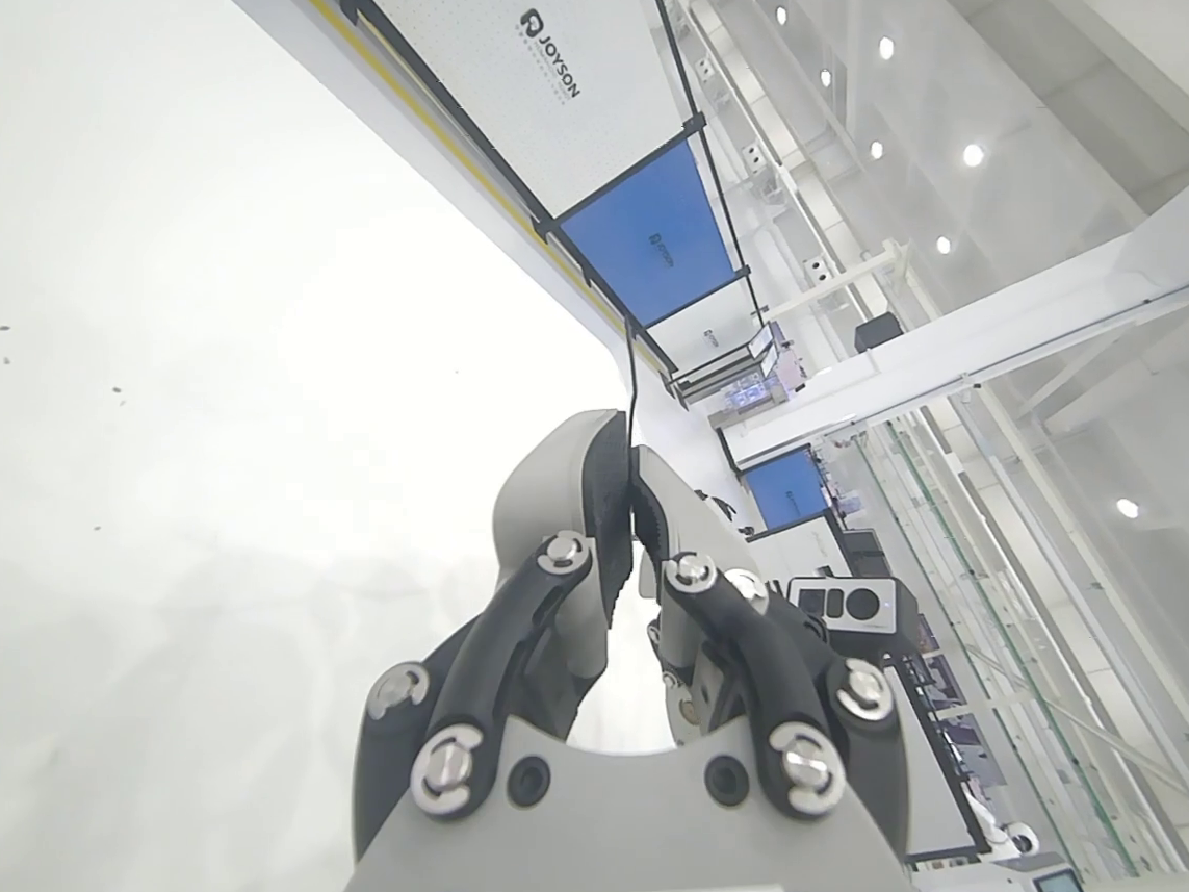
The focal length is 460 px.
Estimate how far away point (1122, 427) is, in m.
3.22
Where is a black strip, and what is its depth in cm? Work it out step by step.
Pixel: (693, 124)
Endpoints: (563, 223), (703, 117)
Apparent size = sqrt((703 - 563)^2 + (223 - 117)^2) = 176 px
Real size: about 69.0 cm
Distance from the camera = focal length * real size / apparent size = 460 * 69.0 / 176 = 180.3 cm
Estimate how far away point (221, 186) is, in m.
0.22
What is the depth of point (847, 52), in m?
4.07
